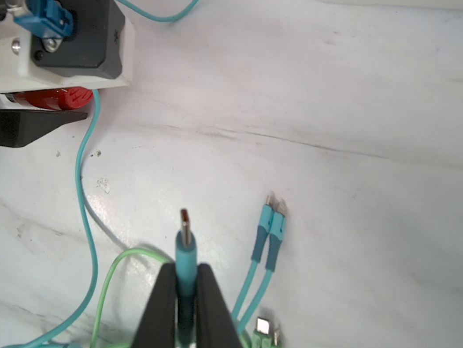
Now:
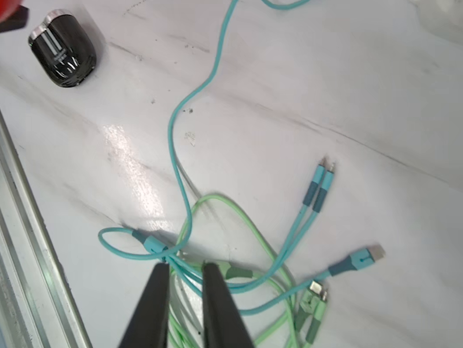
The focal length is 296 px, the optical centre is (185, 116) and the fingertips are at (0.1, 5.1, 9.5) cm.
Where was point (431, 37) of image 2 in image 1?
[324, 7]
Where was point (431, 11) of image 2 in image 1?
out of view
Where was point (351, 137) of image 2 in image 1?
[272, 135]
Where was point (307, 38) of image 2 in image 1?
[202, 42]
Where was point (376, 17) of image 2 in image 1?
[265, 1]
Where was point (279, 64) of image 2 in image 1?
[180, 77]
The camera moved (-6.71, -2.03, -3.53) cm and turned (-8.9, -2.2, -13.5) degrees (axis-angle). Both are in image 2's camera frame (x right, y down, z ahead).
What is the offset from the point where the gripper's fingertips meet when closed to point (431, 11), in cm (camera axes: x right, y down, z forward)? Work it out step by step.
Same point in image 1: out of view, so can't triangulate
Estimated depth ≈ 21.6 cm
Right of the camera ≈ 18.1 cm
Down from the camera ≈ -7.1 cm
From the fingertips = (right, down, depth) - fingertips = (18.1, -7.1, 21.6) - (0.1, 5.1, 9.5) = (18.0, -12.2, 12.1) cm
Between the fingers? no
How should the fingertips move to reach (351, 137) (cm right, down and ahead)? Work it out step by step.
Same point in image 1: (272, 135)
Lens distortion: small
Corrected for the turn = (272, 135) rotated by (8.9, 2.2, 13.5) degrees = (283, 111)
Shift in x = 283 - 351 = -68 px
Pixels from centre = 283 - 185 = 98 px
Depth = (focal length * move right - pixels from centre * move ahead) / shift = (296 * (-6.71) - 98 * (-3.53)) / (-68) = (-1986.16 - (-345.94)) / (-68) = -1640.22 / (-68) = 24.1 cm
Right of the camera = (x - centre x) * depth / focal length = (351 - 185) * 24.1 / 296 = 13.5 cm
Down from the camera = (y - centre y) * depth / focal length = (137 - 116) * 24.1 / 296 = 1.7 cm
From the fingertips = (right, down, depth) - fingertips = (13.5, 1.7, 24.1) - (0.1, 5.1, 9.5) = (13.4, -3.4, 14.6) cm
Between the fingers? no
